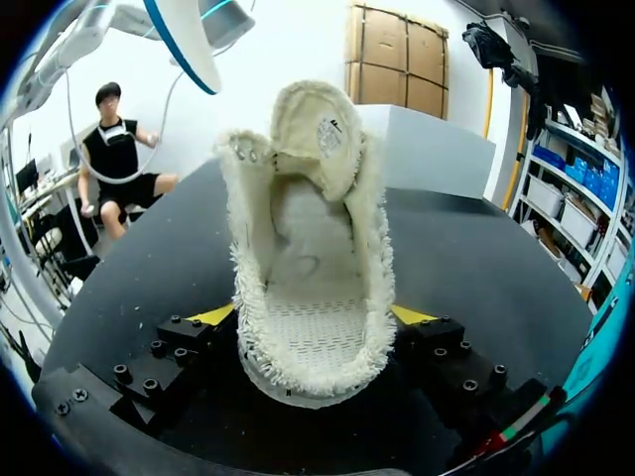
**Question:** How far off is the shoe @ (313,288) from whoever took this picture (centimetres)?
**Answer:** Close to 12.1 centimetres.

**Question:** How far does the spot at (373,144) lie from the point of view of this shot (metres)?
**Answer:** Roughly 0.110 metres from the viewpoint.

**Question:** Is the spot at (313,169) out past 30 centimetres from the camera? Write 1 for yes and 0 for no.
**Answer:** 0

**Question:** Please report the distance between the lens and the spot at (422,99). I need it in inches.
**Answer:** It's 44.2 inches away.

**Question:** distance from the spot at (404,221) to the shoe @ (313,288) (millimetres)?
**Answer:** Roughly 168 millimetres in a straight line.

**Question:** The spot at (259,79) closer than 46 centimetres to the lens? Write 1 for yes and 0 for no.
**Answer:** 0

